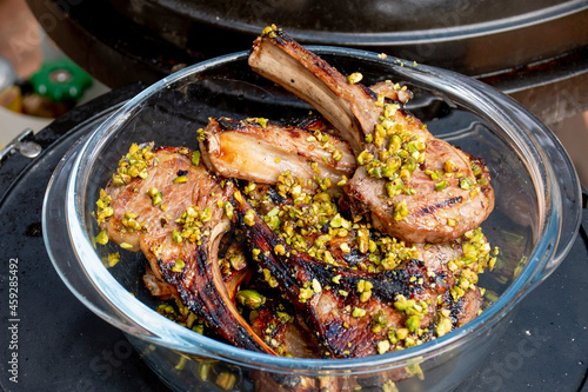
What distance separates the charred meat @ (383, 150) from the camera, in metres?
About 0.467 metres.
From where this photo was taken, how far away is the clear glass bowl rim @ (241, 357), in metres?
About 0.385 metres.
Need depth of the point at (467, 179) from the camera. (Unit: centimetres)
About 45.7 centimetres.
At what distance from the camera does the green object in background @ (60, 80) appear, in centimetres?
About 86.7 centimetres.
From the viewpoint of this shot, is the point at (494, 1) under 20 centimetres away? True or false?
False.
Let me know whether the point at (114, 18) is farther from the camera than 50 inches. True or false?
False.
